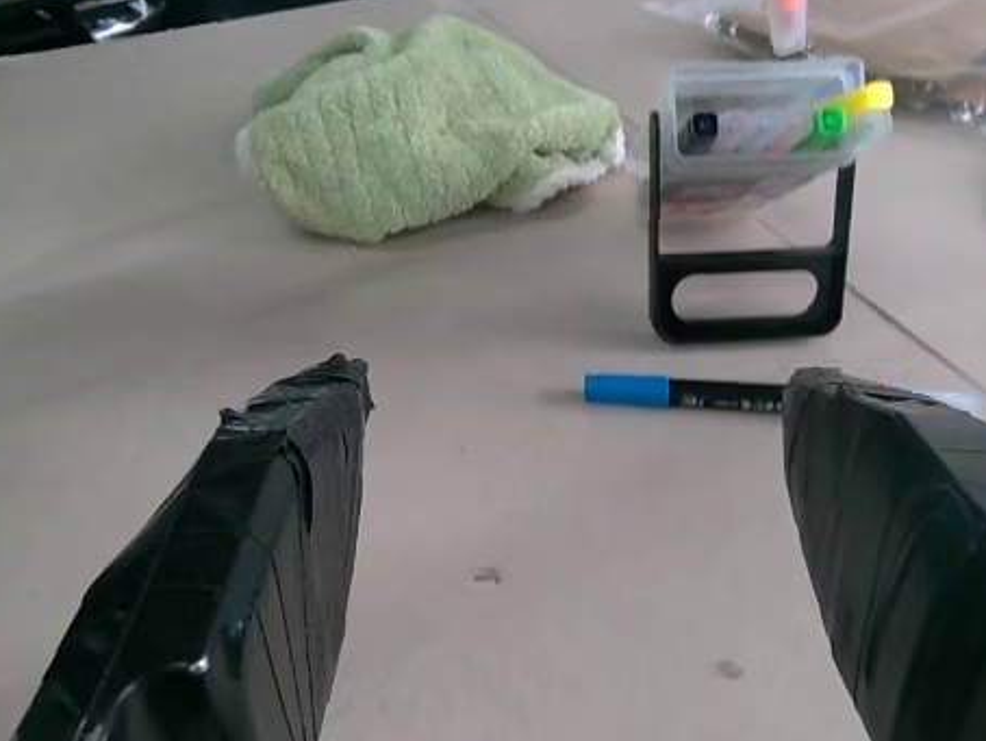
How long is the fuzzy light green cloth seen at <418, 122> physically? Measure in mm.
183 millimetres
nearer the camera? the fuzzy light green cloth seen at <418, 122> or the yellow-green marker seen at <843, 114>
The yellow-green marker
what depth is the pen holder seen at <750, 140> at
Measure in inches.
11.4 inches
